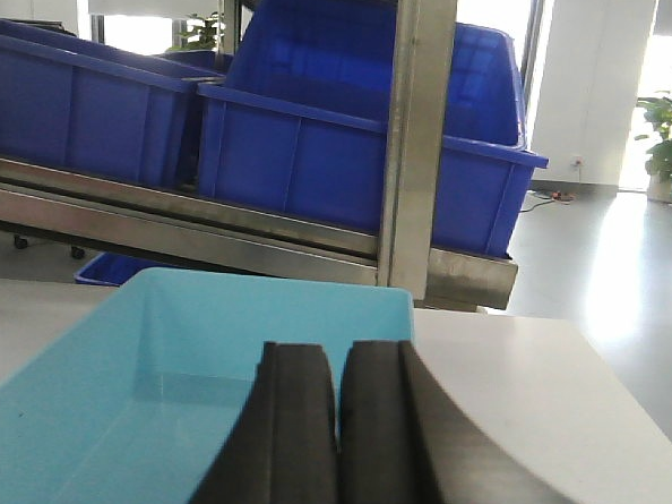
Tell me the distance from the viewpoint to the point at [196, 129].
=> 33.3 in
Which is farther out, the point at [300, 463] or the point at [241, 271]?
=> the point at [241, 271]
Find a blue tub and give the pixel. Not visible? Then just say "absent".
=> [140, 383]
